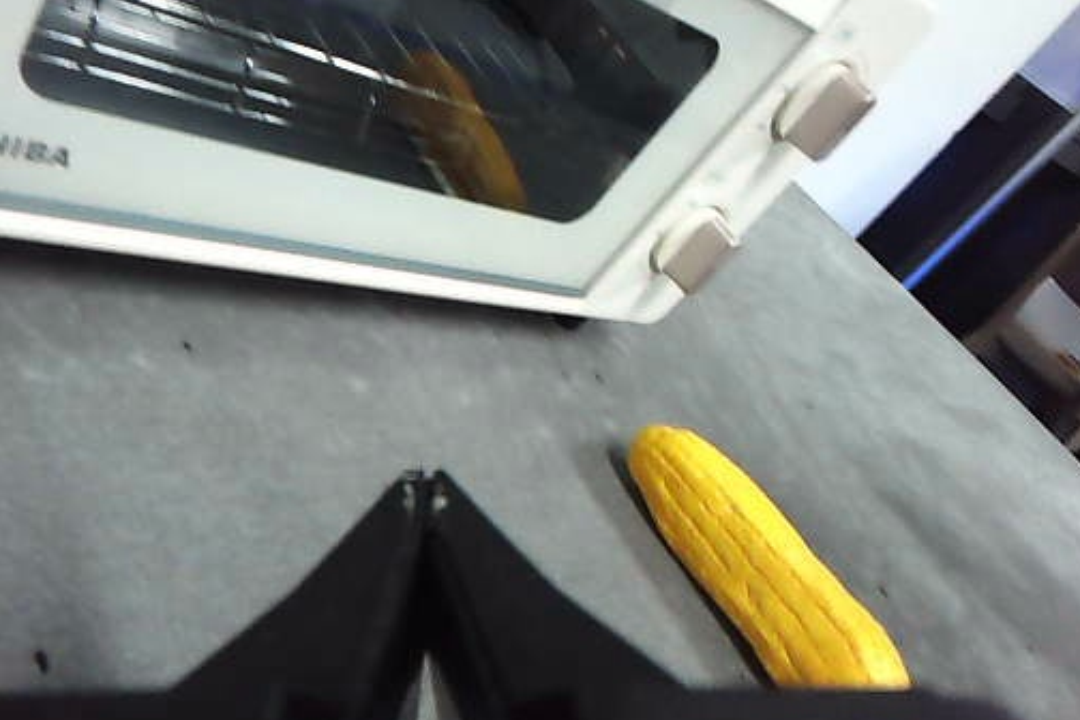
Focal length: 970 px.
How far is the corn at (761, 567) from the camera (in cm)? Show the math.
Actual size ≈ 4.1 cm
Edges: (717, 607), (799, 535)
Size in pixels = √((799 − 717)² + (607 − 535)²) = 109 px
Depth = focal length × actual size / size in pixels = 970 × 4.1 / 109 = 36.5 cm
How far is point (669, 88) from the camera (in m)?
0.343
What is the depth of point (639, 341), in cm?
51.2
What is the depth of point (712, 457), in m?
0.385
